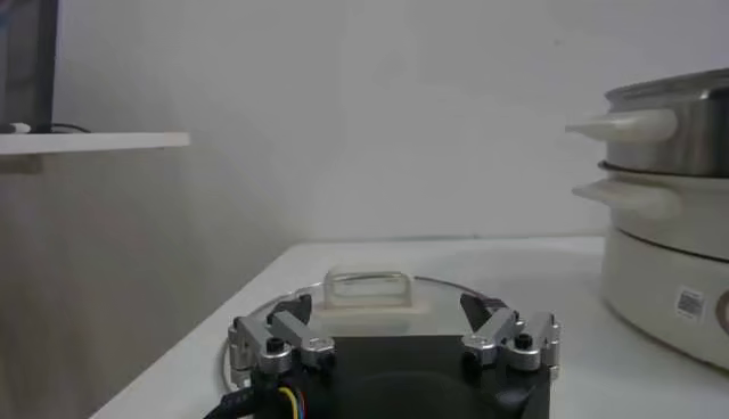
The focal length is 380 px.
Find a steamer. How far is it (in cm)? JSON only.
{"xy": [672, 125], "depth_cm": 26.9}
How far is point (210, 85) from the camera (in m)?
0.693
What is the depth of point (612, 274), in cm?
36.1
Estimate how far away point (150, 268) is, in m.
0.794
